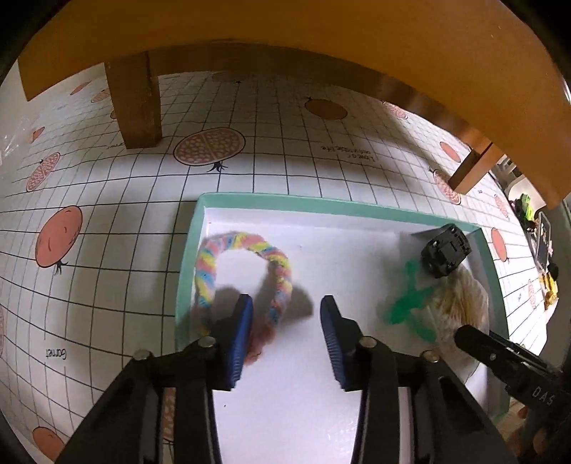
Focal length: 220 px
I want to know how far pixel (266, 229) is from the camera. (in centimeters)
15.1

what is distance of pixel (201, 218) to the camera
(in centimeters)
12.8

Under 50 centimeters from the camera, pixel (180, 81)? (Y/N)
Y.

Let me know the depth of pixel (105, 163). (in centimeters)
15.7

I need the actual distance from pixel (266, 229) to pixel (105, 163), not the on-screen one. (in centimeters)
18.5

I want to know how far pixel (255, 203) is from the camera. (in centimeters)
13.7

